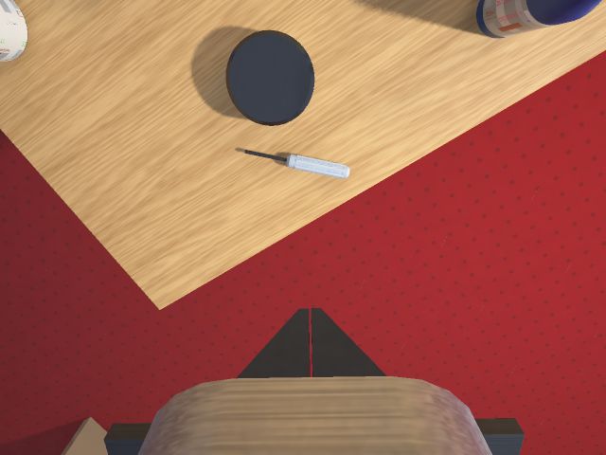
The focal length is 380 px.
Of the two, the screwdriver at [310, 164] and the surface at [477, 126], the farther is the surface at [477, 126].
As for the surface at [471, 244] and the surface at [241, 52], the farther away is the surface at [471, 244].
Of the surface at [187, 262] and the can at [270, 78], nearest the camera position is the can at [270, 78].
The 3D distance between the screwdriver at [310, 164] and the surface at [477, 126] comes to 34 inches.
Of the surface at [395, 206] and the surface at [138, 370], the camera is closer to the surface at [395, 206].
